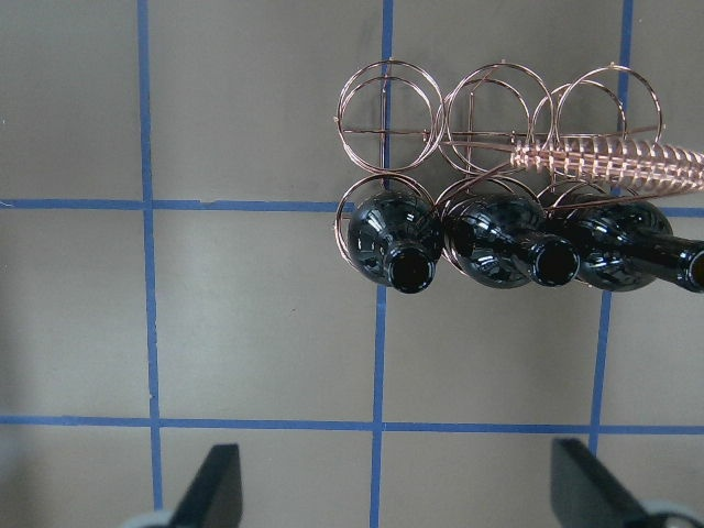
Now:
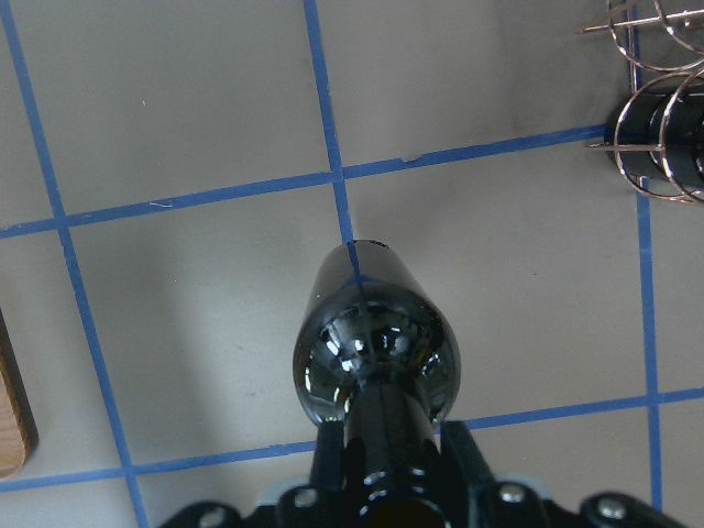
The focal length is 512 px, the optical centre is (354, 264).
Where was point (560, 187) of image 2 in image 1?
[319, 245]
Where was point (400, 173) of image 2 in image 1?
[197, 212]
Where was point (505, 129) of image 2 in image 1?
[282, 193]
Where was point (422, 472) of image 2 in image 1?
moved
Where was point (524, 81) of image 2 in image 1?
[300, 160]
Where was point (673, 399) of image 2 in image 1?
[394, 429]
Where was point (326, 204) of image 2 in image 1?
[135, 225]
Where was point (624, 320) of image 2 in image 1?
[359, 358]
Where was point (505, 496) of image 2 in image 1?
on the gripper
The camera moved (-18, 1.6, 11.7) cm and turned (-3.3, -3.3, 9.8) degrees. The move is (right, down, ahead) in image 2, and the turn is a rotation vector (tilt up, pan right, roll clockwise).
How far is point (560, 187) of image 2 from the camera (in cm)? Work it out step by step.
Match in image 1: (319, 245)
Lens distortion: small
Without the rotation = (319, 245) rotated by (3.3, 3.3, -9.8) degrees = (343, 219)
Parallax in x = 343 - 560 = -217 px
Pixels from centre = 343 - 354 = -11 px
Depth = (focal length * move right - pixels from centre * move ahead) / parallax = (512 * (-18) - (-11) * 11.7) / (-217) = (-9216 - (-128.7)) / (-217) = -9087.3 / (-217) = 41.9 cm
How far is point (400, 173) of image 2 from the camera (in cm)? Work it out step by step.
Match in image 1: (197, 212)
Lens distortion: small
Without the rotation = (197, 212) rotated by (3.3, 3.3, -9.8) degrees = (219, 208)
Parallax in x = 219 - 400 = -181 px
Pixels from centre = 219 - 354 = -135 px
Depth = (focal length * move right - pixels from centre * move ahead) / parallax = (512 * (-18) - (-135) * 11.7) / (-181) = (-9216 - (-1579.5)) / (-181) = -7636.5 / (-181) = 42.2 cm
